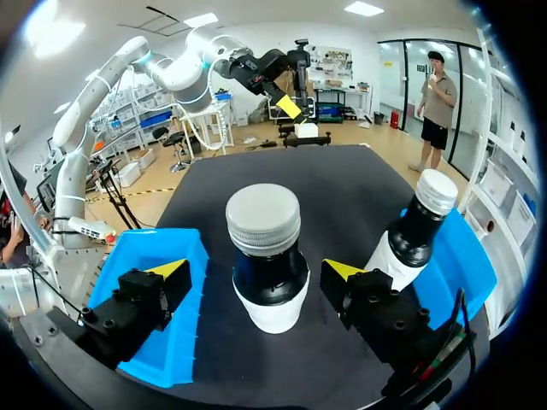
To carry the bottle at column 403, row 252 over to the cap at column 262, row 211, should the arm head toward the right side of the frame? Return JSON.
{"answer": "no"}
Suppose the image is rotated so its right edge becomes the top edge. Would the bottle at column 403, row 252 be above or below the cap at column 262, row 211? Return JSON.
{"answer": "above"}
